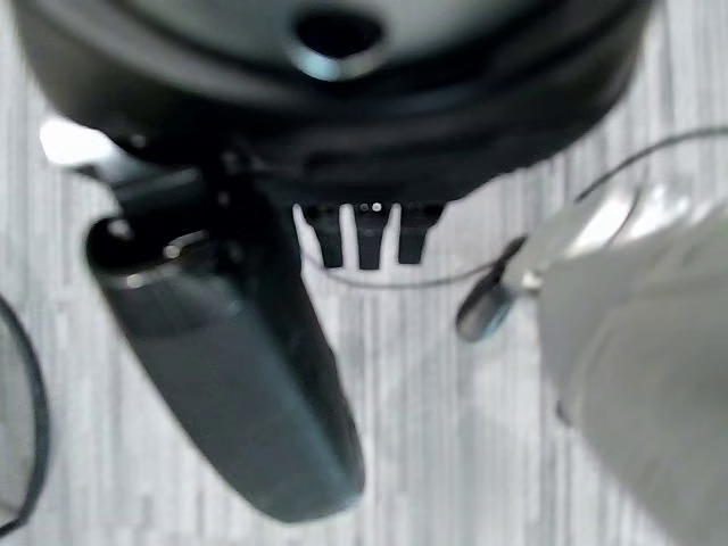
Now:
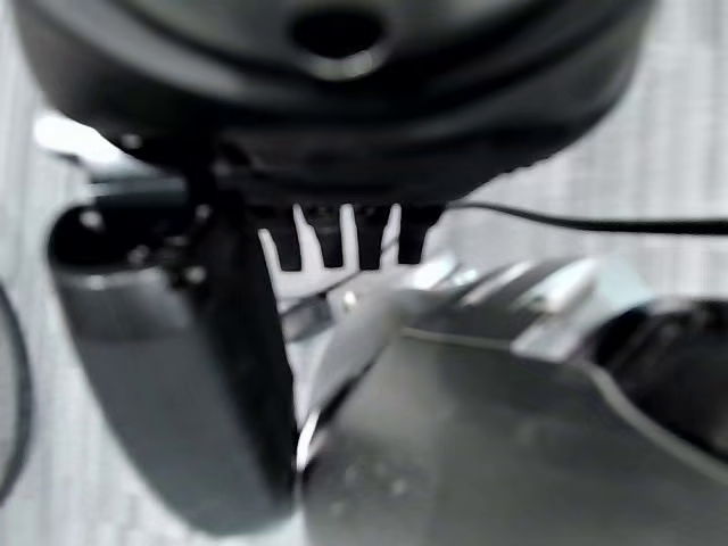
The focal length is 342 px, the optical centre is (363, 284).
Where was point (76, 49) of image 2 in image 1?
on the gripper
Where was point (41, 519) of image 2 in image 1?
[64, 532]
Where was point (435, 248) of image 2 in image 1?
hidden
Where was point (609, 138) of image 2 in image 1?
hidden
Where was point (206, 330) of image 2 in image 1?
on the gripper
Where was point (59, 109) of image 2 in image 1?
on the gripper
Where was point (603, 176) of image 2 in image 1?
hidden
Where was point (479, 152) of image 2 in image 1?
on the gripper
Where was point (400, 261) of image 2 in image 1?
on the gripper
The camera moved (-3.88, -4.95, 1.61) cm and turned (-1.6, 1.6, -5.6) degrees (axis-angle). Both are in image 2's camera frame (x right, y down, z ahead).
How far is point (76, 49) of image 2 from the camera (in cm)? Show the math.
Same point in image 1: it moves with the camera, so can't triangulate
Depth: about 4.5 cm
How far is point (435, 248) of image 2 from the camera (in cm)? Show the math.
Same point in image 1: hidden, so can't triangulate
Depth: about 61.4 cm
